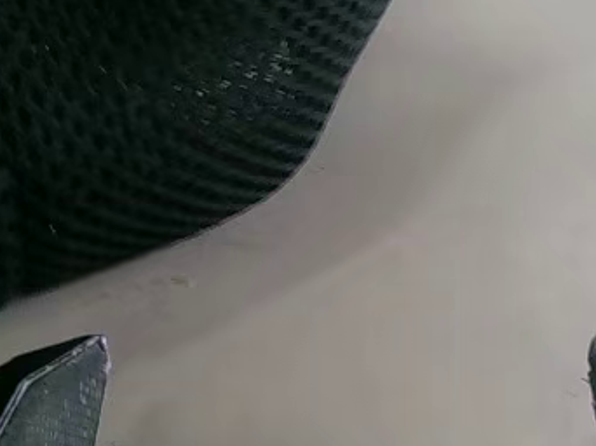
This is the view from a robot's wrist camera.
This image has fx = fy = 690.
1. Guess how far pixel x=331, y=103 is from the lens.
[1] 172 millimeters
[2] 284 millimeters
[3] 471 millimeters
[1]
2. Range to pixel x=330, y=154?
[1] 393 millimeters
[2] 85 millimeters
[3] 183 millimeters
[3]
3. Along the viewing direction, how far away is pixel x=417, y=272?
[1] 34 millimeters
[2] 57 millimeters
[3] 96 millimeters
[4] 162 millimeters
[4]
